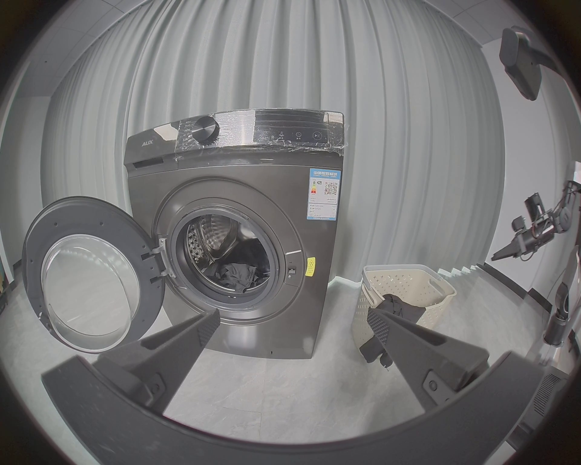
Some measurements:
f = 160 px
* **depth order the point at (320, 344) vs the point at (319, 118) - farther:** The point at (320, 344)
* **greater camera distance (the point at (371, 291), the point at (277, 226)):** The point at (371, 291)
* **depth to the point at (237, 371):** 484mm
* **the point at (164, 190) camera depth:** 334mm
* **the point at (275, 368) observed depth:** 515mm
